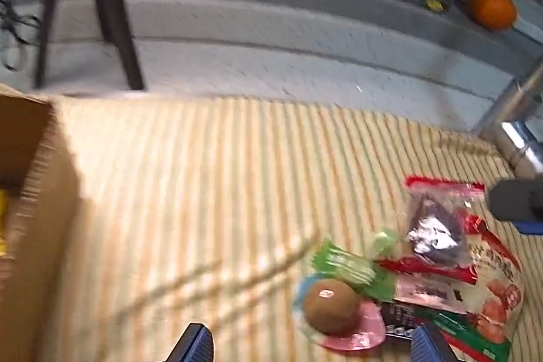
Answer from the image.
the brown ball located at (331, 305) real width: 2.8 cm
